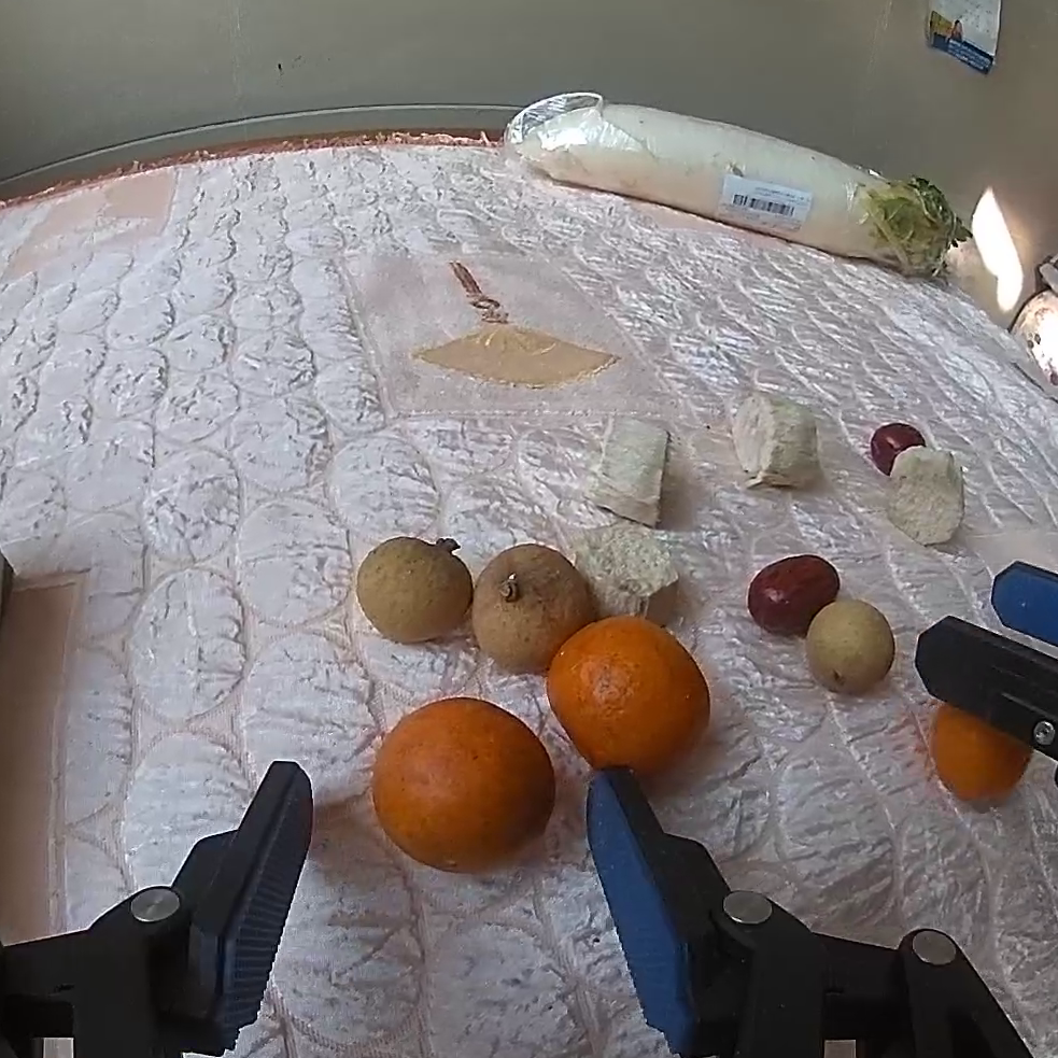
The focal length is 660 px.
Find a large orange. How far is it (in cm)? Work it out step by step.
Location: (625, 690)
Opposite edges: (588, 626), (670, 763)
Span in the image = √((670 - 588)² + (763 - 626)²) = 160 px
Actual span ≈ 3.1 cm
Distance = focal length × actual span / span in the image = 660 × 3.1 / 160 = 12.8 cm
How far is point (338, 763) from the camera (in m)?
0.136
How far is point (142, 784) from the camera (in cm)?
12.9
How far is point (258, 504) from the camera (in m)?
0.178
